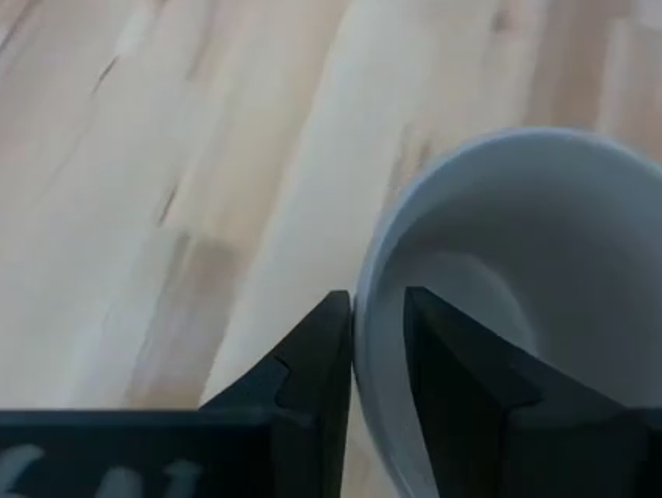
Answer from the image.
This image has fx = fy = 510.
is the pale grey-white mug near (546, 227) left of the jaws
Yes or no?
no
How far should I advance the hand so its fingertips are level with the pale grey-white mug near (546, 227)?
38 millimeters
